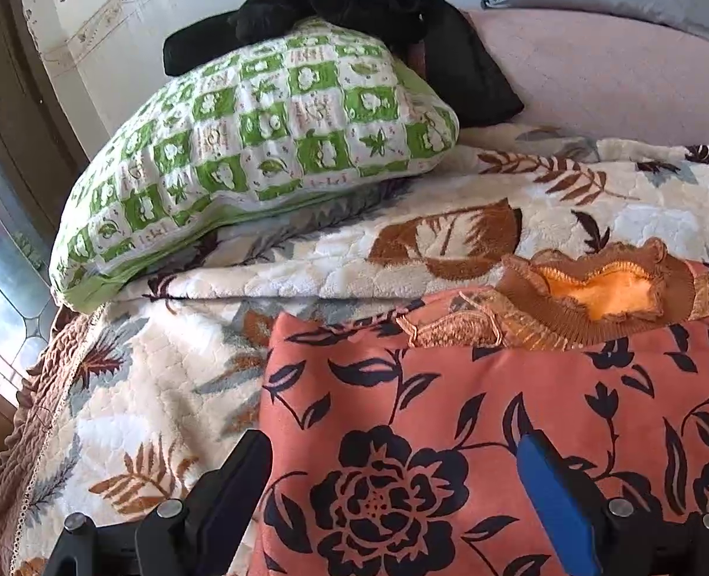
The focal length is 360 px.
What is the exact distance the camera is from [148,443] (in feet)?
0.72

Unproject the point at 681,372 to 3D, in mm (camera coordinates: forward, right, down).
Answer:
(131, 175, 39)

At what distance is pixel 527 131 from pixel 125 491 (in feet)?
1.70

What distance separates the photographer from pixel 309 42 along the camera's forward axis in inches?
12.41

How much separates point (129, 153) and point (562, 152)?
0.47 metres

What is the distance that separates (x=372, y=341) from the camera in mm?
212

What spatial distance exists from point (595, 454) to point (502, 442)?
46mm

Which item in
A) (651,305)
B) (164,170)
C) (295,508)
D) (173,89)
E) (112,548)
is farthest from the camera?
(173,89)

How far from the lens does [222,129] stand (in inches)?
11.46

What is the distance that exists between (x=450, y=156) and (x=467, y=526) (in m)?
0.36

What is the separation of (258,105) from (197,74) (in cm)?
12.5

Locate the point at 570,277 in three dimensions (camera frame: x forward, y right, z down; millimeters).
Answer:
(211, 142, -11)

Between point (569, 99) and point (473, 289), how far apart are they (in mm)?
312

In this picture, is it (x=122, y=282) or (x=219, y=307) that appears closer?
(x=219, y=307)

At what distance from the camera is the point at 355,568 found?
108mm

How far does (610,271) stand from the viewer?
8.17 inches

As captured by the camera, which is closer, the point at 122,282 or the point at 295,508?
the point at 295,508

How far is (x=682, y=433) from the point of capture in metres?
0.11

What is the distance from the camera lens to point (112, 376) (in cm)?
29.8

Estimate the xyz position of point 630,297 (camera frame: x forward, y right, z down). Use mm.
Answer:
(188, 181, 0)

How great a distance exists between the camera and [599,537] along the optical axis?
49 mm

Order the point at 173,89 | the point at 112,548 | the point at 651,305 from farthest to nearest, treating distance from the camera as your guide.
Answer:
the point at 173,89 > the point at 651,305 > the point at 112,548

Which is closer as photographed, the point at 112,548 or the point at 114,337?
the point at 112,548
